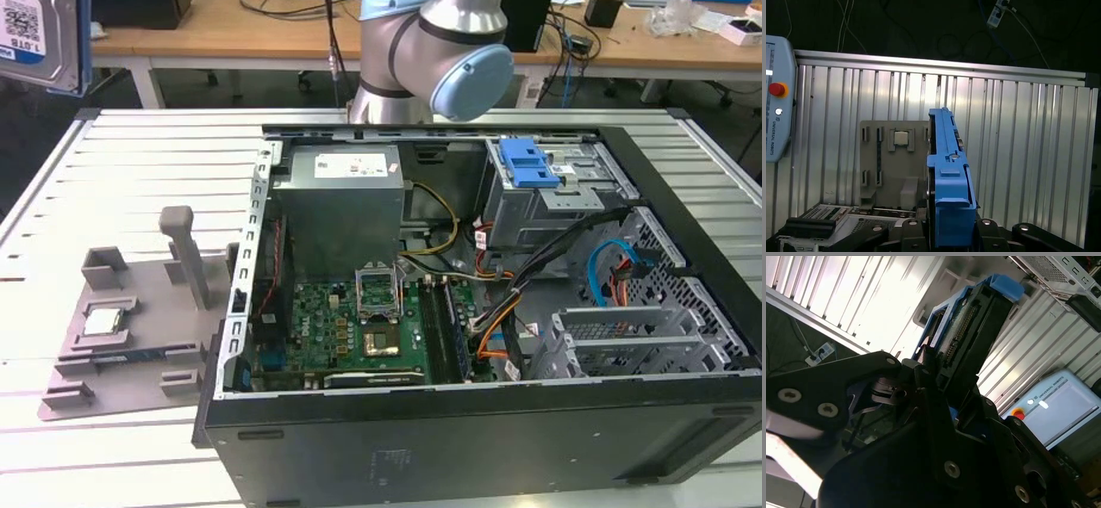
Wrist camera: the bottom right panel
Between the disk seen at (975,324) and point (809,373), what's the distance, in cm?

8.8 cm.

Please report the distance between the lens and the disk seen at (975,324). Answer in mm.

121 mm.

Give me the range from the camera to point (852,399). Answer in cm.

9.2 cm.

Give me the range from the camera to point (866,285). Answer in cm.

47.2 cm.

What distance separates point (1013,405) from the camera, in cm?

58.8 cm.

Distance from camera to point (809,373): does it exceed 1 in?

Yes.

